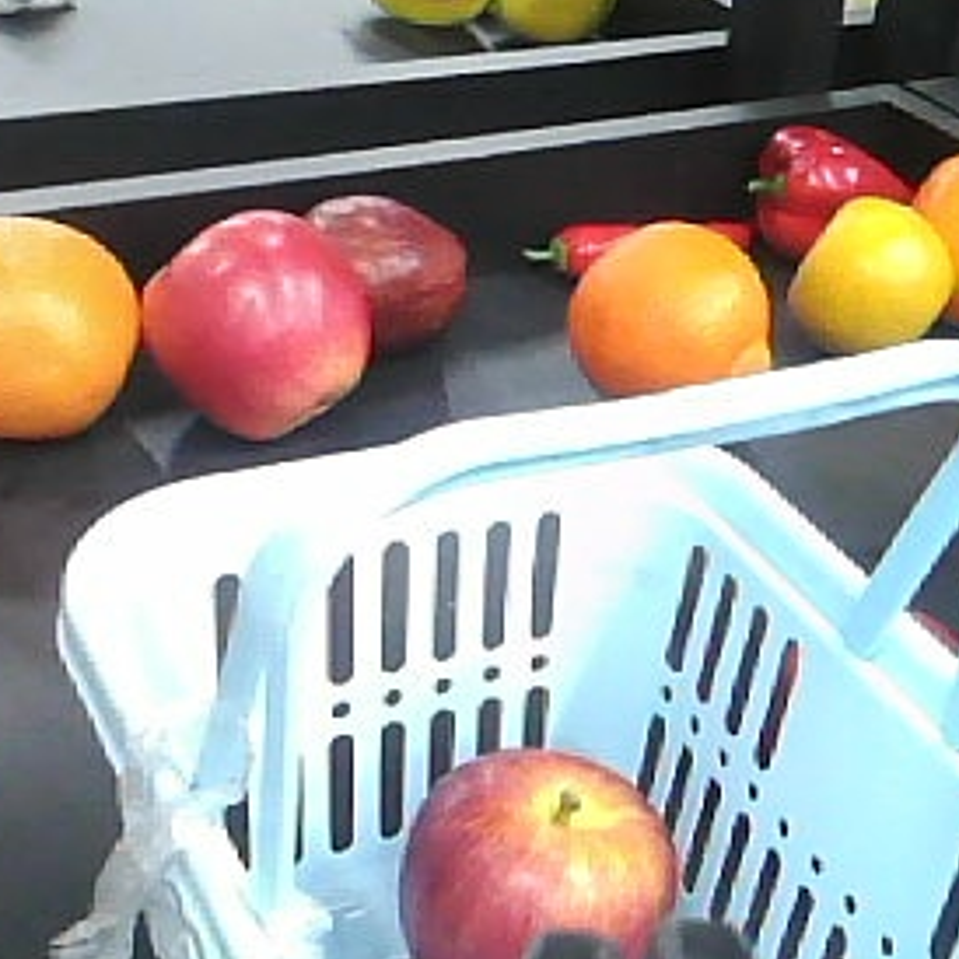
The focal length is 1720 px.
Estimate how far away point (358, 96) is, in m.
0.936
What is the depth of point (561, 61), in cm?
100.6
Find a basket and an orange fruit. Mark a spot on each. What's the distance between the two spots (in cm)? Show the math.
Basket: at (299, 635), depth ≈ 31.3 cm
Orange fruit: at (12, 302), depth ≈ 68.5 cm
Offset across the image ≈ 22.3 cm
Depth offset = 68.5 - 31.3 = 37.2 cm
Straight-line distance = sqrt(offset across the image^2 + depth offset^2) = sqrt(22.3^2 + 37.2^2) = 43.4 cm
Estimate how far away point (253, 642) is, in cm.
31.4
